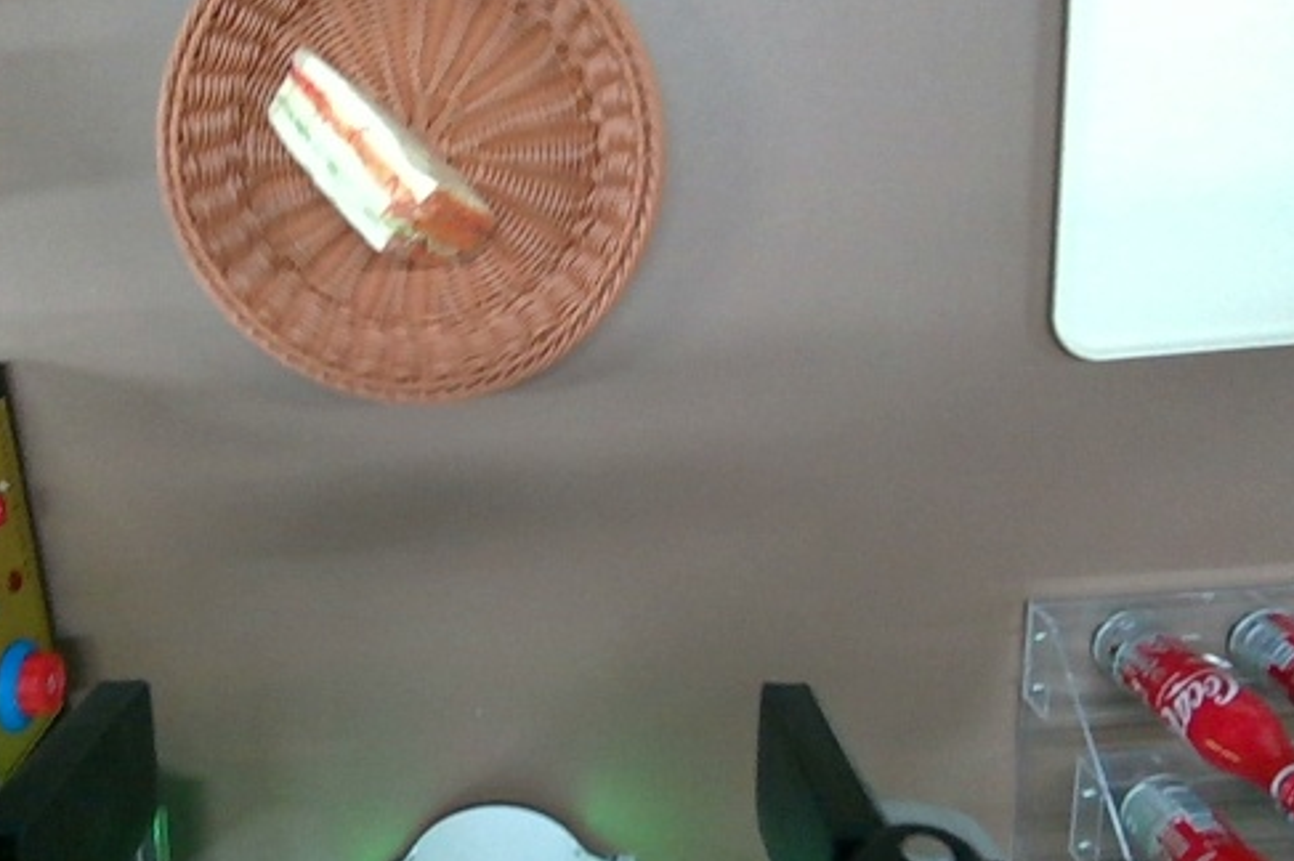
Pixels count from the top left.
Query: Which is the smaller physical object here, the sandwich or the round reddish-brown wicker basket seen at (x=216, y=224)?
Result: The sandwich.
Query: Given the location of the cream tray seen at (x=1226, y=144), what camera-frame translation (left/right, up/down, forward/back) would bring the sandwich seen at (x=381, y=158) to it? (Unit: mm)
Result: Right: 521 millimetres; up: 31 millimetres; forward: 106 millimetres.
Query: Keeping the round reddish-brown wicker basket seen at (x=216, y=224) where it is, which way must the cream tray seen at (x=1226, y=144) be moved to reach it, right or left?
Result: Left.
